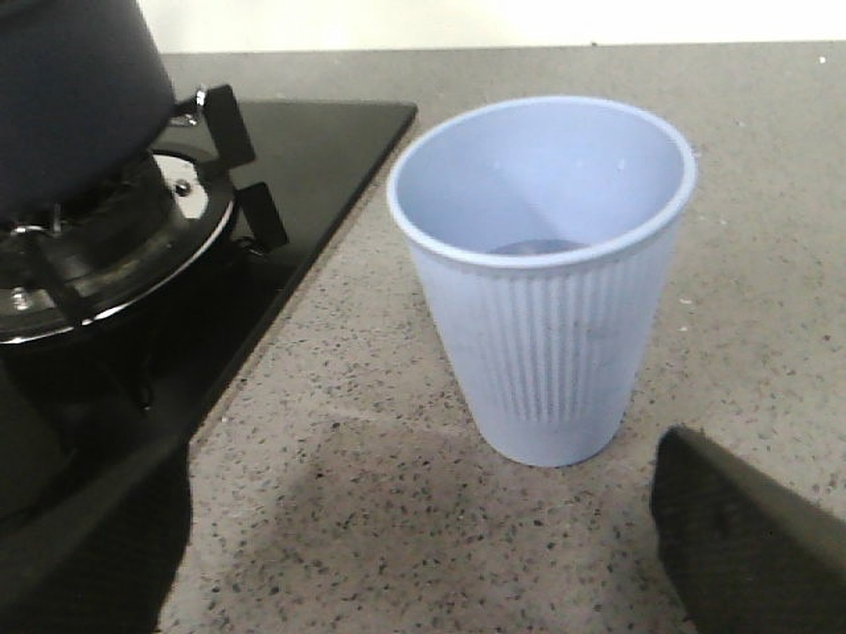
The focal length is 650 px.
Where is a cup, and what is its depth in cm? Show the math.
Position in the image: (536, 205)
Edge pixels: (472, 413), (567, 97)
Size in pixels = √((567 − 472)² + (413 − 97)²) = 330 px
Physical size ≈ 10.7 cm
Depth = focal length × physical size / size in pixels = 650 × 10.7 / 330 = 21.1 cm
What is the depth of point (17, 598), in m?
0.070
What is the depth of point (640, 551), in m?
0.202
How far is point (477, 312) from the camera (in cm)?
16.8
